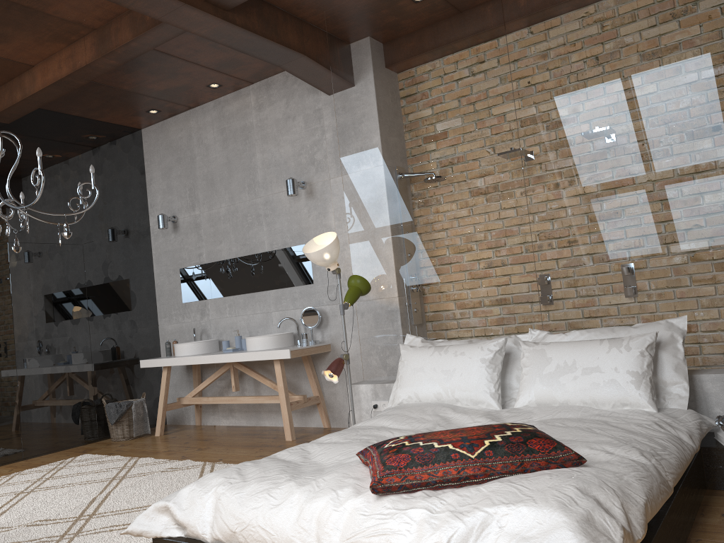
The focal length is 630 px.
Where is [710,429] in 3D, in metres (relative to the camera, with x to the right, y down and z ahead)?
(1.66, 0.75, 2.99)

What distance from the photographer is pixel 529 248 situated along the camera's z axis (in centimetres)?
397

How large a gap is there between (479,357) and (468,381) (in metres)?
0.15

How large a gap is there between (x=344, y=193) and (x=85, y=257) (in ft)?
10.5

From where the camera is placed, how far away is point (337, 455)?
272cm

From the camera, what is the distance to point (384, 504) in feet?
6.65

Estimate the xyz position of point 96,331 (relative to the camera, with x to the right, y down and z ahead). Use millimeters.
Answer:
(-2722, 613, 6429)

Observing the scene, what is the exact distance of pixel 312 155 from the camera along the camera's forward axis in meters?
5.78

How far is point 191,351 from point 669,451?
463 cm

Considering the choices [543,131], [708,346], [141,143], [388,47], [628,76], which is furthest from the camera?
[141,143]

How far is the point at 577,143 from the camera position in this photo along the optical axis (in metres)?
3.80

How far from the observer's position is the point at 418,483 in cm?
206

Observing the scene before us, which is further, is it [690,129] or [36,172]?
[36,172]

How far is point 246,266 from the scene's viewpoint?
6257mm

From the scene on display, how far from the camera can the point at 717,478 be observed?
2929 mm

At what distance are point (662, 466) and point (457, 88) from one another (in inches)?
110

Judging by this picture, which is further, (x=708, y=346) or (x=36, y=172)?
(x=36, y=172)

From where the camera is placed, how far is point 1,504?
4.10 m

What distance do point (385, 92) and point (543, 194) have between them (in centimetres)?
142

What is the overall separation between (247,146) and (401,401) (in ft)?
11.4

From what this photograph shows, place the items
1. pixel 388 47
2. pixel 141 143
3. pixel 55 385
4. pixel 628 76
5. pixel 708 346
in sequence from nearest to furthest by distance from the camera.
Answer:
pixel 708 346
pixel 628 76
pixel 388 47
pixel 55 385
pixel 141 143

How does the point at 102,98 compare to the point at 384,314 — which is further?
the point at 102,98

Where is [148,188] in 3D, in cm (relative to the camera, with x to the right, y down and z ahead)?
(-243, -95, 713)
